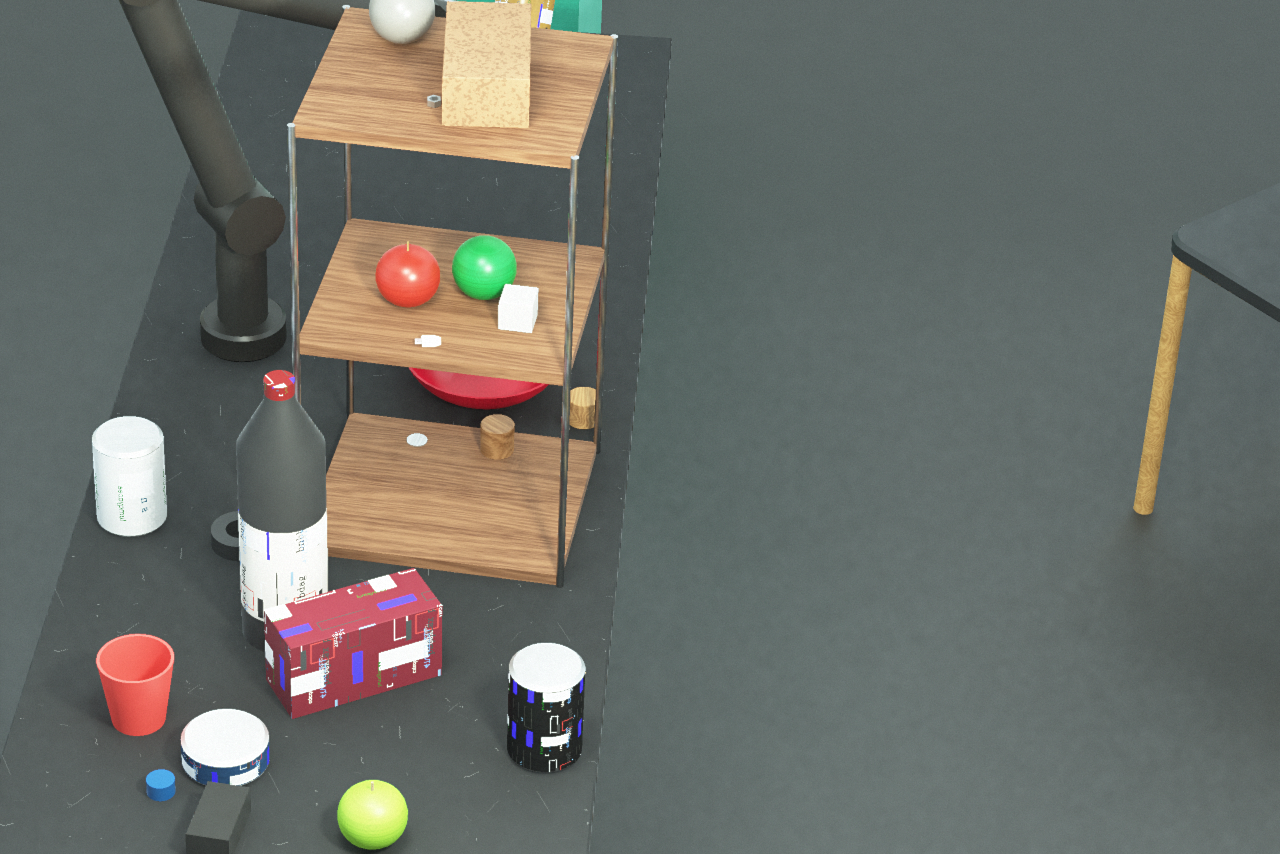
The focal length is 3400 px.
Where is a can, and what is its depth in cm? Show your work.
Location: (545, 707)
Endpoints: (544, 772), (547, 643)
Apparent size = √((547 - 544)² + (772 - 643)²) = 129 px
True size ≈ 12.7 cm
Depth = focal length × true size / apparent size = 3400 × 12.7 / 129 = 334.7 cm
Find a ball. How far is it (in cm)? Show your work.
Location: (484, 267)
Endpoints: (461, 290), (506, 244)
Apparent size = √((506 - 461)² + (290 - 244)²) = 64 px
True size ≈ 6.5 cm
Depth = focal length × true size / apparent size = 3400 × 6.5 / 64 = 345.3 cm
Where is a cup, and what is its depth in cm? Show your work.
Location: (136, 682)
Endpoints: (135, 634), (135, 735)
Apparent size = 735 - 634 = 101 px
True size ≈ 9.9 cm
Depth = focal length × true size / apparent size = 3400 × 9.9 / 101 = 333.3 cm
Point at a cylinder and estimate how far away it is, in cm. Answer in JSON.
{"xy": [582, 407], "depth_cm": 377.8}
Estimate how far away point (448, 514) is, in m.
3.637
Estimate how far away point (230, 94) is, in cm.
436.3
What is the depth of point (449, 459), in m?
3.717
